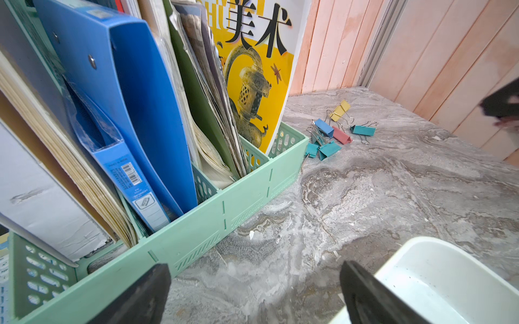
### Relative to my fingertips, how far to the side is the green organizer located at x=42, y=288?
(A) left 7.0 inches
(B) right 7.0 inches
A

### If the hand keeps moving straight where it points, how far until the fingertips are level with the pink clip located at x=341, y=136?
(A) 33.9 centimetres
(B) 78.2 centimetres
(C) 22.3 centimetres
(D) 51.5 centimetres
A

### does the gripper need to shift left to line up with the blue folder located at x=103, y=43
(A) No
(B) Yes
B

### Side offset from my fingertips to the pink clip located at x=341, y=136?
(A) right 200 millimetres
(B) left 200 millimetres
A

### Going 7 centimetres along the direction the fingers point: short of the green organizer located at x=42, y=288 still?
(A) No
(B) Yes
A

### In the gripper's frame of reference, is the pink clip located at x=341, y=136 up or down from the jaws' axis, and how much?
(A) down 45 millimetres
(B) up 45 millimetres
A

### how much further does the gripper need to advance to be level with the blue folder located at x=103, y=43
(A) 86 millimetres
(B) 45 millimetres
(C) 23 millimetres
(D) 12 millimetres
B

